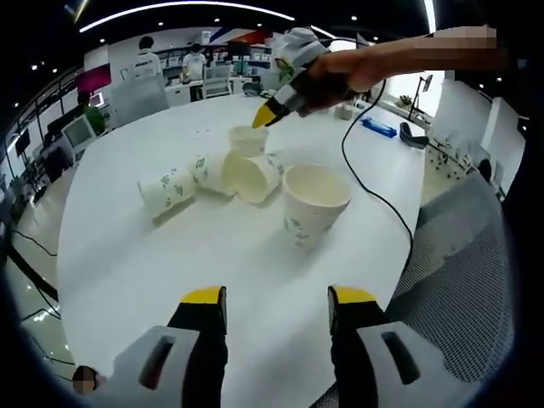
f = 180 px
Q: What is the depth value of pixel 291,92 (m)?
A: 0.241
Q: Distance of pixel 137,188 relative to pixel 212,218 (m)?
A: 0.203
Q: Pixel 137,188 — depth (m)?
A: 0.291
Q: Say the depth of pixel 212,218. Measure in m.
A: 0.258
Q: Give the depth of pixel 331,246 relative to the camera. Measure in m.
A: 0.238
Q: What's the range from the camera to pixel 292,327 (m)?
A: 0.157
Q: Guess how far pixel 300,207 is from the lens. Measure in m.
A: 0.169
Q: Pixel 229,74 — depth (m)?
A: 2.420
